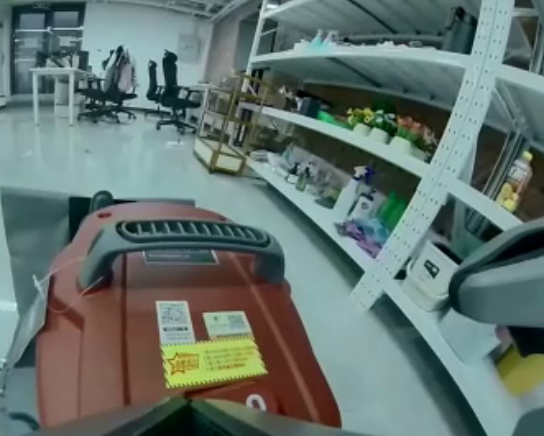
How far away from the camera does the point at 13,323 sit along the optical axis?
353mm

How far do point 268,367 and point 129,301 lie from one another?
9.5 cm

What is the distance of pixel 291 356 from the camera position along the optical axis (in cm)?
14.5

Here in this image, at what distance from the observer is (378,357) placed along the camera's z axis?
813mm

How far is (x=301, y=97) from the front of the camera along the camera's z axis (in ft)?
7.232

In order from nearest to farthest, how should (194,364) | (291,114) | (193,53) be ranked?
(194,364) < (291,114) < (193,53)

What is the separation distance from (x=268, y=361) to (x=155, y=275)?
0.094 m

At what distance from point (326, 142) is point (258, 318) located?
2288 mm

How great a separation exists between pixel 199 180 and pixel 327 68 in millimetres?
1199

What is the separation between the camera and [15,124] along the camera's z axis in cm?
223.7

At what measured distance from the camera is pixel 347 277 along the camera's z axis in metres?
1.256

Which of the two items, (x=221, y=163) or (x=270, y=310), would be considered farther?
(x=221, y=163)

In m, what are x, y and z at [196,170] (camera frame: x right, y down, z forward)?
(-0.591, -0.405, 1.996)

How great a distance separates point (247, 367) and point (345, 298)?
103.3cm

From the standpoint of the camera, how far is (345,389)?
0.636 meters

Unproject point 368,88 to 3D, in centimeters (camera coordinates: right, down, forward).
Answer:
(74.6, -95.8, 188.4)

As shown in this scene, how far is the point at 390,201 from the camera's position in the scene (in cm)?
140.7

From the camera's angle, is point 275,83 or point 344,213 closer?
point 344,213

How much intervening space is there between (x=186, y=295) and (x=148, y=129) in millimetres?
3836

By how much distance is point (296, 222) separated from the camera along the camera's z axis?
1.649 m

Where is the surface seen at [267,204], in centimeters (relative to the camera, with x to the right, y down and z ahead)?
(-3.2, -9.1, 177.6)

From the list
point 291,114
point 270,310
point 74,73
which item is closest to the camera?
point 270,310

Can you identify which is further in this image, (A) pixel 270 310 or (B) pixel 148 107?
(B) pixel 148 107
